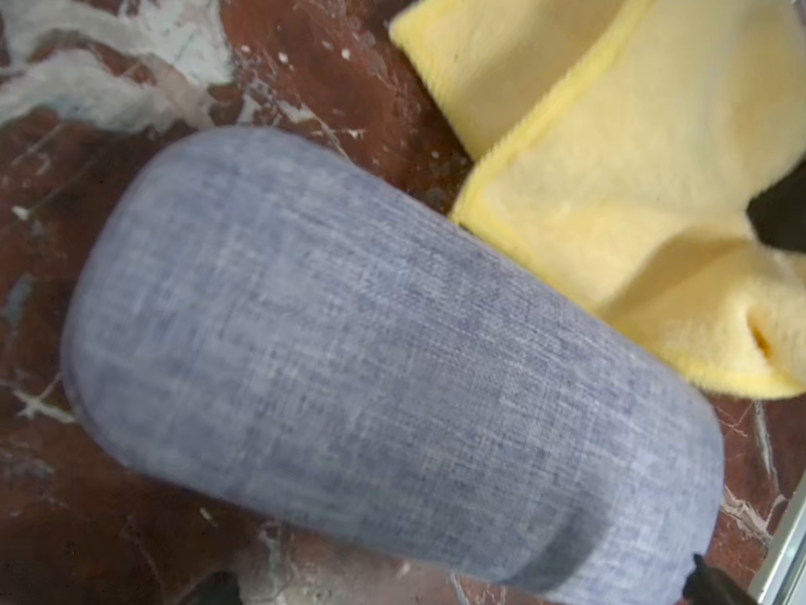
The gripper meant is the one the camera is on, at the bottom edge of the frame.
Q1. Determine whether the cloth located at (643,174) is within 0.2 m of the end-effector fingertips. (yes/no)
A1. Yes.

